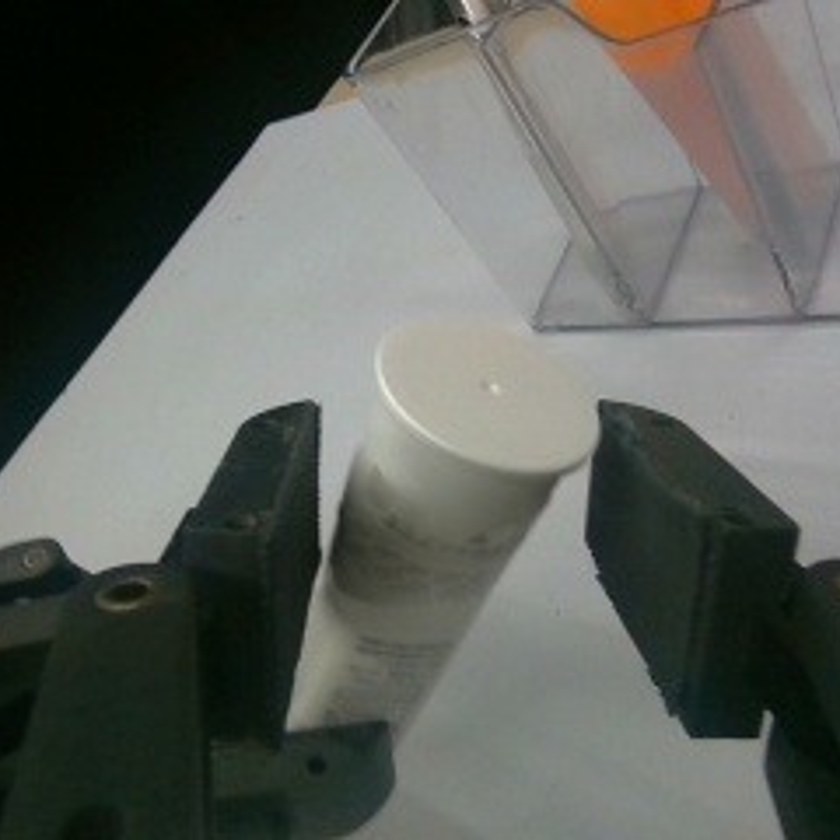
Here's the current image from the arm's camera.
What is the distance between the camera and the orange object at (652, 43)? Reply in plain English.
14 cm or so.
